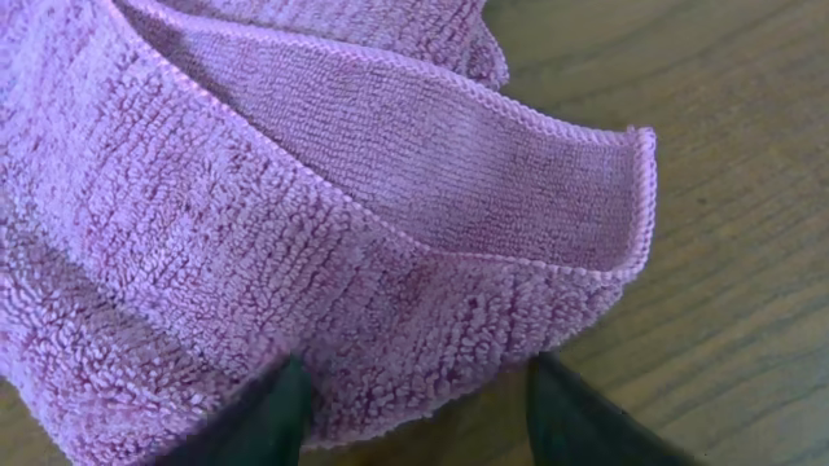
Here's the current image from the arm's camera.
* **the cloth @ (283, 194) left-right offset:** Left: 1.2 inches
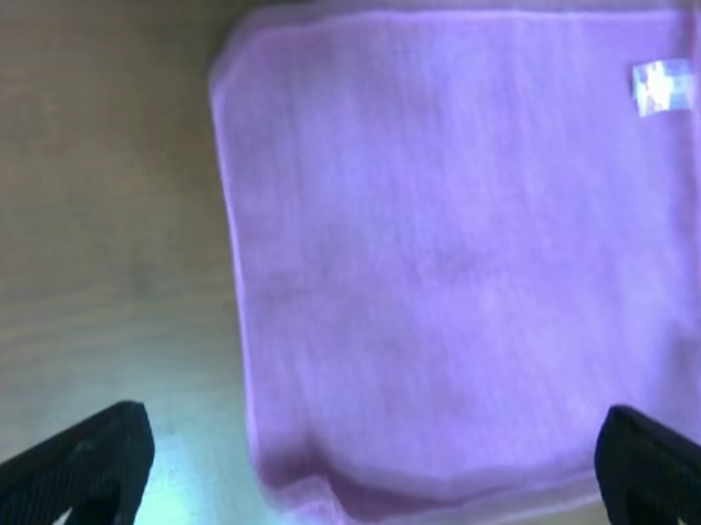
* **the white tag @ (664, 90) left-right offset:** Right: 7.9 inches
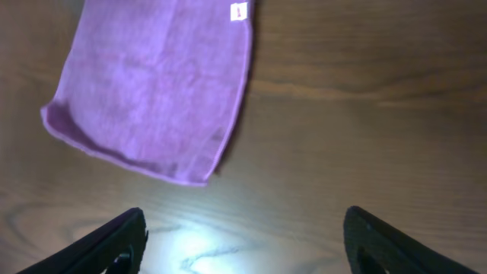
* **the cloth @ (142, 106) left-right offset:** Left: 5.7 inches
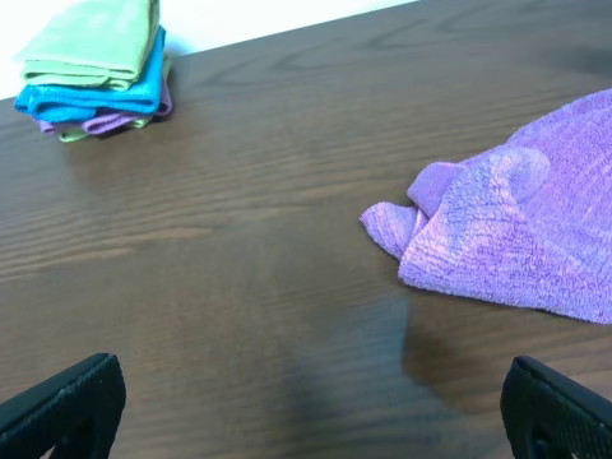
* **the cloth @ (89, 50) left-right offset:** Left: 8.1 inches
